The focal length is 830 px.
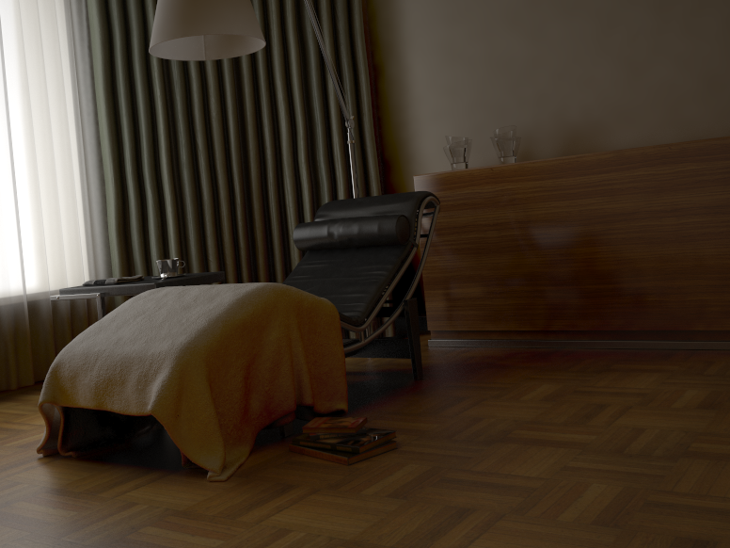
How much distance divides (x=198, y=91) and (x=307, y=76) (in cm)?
63

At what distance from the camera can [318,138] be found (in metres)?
4.64

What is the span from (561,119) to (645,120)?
426mm

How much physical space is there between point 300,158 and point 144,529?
2896mm

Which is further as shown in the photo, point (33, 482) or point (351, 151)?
point (351, 151)

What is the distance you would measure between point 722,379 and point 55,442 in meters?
2.36

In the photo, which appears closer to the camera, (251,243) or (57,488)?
(57,488)

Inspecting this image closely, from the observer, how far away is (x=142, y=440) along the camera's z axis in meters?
2.92

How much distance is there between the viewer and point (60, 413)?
273 centimetres

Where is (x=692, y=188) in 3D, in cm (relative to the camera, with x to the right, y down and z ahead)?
(140, -37, 359)

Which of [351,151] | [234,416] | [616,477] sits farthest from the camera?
[351,151]

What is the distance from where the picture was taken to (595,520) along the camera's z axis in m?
1.86

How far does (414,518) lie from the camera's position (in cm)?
196

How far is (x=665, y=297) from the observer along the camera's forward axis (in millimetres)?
3704

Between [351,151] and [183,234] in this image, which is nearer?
[351,151]

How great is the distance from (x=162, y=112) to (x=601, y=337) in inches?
99.4

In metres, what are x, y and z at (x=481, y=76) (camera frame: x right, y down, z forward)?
(0.64, -1.08, 4.52)

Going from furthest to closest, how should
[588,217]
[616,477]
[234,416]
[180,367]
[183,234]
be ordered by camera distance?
[183,234] → [588,217] → [234,416] → [180,367] → [616,477]

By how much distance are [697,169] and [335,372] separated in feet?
5.94

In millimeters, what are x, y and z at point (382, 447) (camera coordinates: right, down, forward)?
(50, 512, 2509)

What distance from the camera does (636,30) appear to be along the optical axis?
4.06 meters

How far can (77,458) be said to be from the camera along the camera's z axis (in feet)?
9.04

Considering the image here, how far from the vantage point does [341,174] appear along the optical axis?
4.64 m
